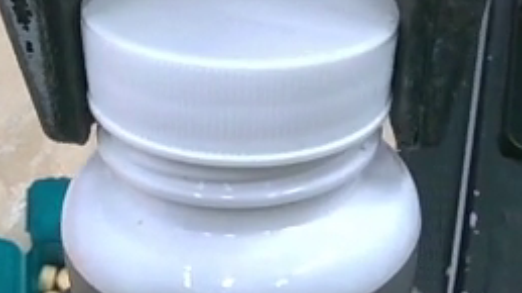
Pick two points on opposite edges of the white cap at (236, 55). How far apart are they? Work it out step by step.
Physical size ≈ 3.5 cm
Opposite edges: (85, 55), (394, 55)
Size in the image = 394 - 85 = 309 px
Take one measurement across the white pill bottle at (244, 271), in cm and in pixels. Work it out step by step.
Physical size ≈ 4.5 cm
Opposite edges: (67, 254), (410, 287)
Size in the image = √((410 - 67)² + (287 - 254)²) = 345 px
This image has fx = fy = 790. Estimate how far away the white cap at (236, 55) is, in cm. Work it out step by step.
Depth = focal length · physical size / size in the image = 790 · 3.5 / 309 = 8.9 cm
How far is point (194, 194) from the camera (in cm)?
9.0
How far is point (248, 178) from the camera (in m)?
0.09
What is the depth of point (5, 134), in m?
0.34
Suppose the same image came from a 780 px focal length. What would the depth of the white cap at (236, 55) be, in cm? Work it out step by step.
Depth = focal length · physical size / size in the image = 780 · 3.5 / 309 = 8.8 cm
